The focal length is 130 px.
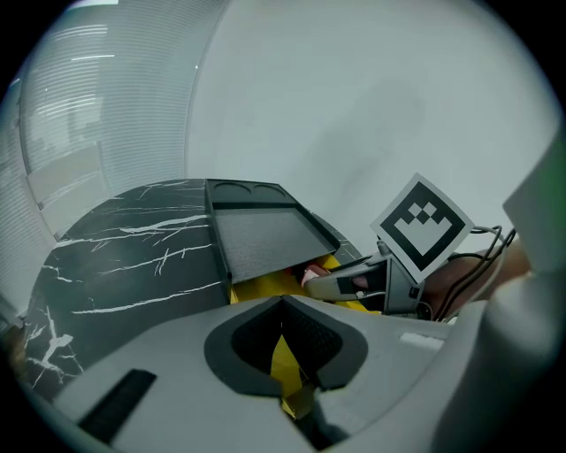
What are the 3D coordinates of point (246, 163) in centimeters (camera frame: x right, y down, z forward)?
(-26.3, -45.0, 87.2)

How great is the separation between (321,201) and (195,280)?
0.680 metres

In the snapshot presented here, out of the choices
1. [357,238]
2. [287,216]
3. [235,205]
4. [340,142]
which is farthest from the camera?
[357,238]

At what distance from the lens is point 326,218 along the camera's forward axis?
733 mm

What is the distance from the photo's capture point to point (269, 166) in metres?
0.802

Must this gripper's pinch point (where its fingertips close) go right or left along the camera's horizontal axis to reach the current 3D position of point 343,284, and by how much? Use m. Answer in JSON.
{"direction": "right", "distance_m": 0.055}

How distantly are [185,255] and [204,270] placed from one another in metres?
0.049

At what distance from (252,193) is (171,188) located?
0.957 feet

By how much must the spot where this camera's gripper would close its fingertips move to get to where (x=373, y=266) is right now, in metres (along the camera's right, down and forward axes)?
(0.078, -0.015, 0.000)

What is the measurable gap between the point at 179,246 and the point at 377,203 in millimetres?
758

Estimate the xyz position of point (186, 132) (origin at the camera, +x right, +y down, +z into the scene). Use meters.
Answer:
(-0.720, -0.701, 0.733)

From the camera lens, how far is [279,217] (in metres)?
0.276

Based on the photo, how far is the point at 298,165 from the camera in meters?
0.711

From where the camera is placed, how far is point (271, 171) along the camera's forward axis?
0.805 meters

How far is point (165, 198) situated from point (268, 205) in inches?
11.60

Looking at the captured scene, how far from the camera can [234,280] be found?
138 mm

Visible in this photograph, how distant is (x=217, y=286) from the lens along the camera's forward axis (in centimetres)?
18.6

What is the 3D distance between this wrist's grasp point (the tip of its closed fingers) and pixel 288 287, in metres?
0.119

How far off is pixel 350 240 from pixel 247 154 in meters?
0.868

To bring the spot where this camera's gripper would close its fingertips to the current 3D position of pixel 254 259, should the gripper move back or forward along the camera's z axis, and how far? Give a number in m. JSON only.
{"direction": "forward", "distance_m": 0.062}

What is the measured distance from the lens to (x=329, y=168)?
633 mm

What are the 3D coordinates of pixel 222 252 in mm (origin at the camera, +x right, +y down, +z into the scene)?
(-70, 29, 143)

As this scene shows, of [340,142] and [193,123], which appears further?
[193,123]

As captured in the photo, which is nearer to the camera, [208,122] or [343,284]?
[343,284]

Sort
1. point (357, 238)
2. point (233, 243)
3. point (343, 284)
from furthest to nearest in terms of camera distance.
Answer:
point (357, 238) → point (233, 243) → point (343, 284)

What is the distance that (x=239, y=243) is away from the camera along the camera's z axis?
18.5cm
